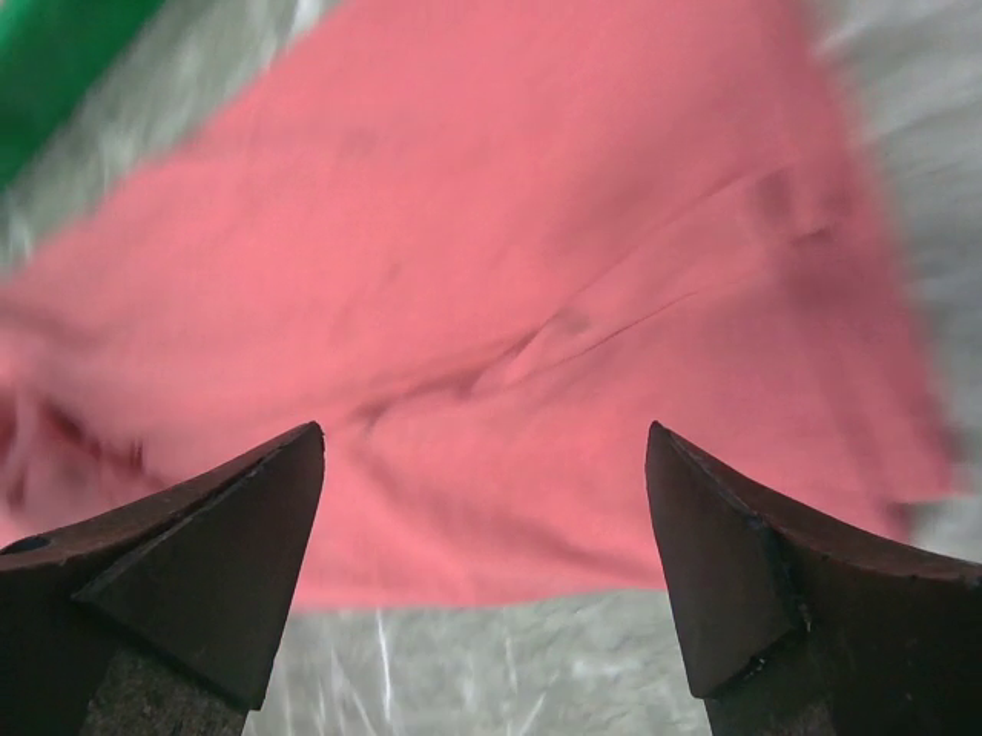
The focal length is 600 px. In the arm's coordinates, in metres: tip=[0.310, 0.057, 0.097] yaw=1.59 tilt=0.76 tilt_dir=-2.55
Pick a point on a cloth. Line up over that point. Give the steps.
Cloth: at (507, 307)
Going straight down, the gripper lands at: (598, 362)
Error right in the image ≈ -0.038 m
Error up in the image ≈ 0.018 m
Image right, in the arm's axes = (cos(yaw), sin(yaw)) = (cos(1.59), sin(1.59)) = (-0.019, 1.000)
Image up, in the arm's axes = (-sin(yaw), cos(yaw)) = (-1.000, -0.019)
Move = error right × image right + error up × image up = -0.038 × (-0.019, 1.000) + 0.018 × (-1.000, -0.019) = (-0.017, -0.038) m
New position = tip + move = (0.310, 0.057) + (-0.017, -0.038) = (0.293, 0.019) m
Distance to move = √((-0.017)² + (-0.038)²) = 0.042 m
Already lined up (within 0.02 m)? 0.042 ≥ 0.02, so no
